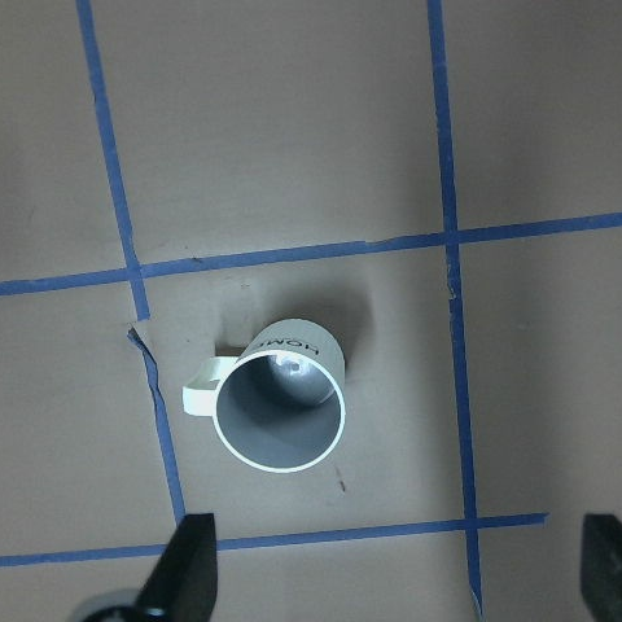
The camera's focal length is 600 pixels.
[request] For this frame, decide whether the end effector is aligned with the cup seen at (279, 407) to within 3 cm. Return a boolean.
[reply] false
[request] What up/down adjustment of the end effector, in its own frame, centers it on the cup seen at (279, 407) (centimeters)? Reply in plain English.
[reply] Move 4.8 cm down.
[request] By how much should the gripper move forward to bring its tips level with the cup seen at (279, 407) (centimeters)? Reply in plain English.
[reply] 30.2 cm from the fingertips.
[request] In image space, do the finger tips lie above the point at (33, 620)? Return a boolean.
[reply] True.
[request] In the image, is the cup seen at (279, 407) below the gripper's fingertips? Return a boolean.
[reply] False.
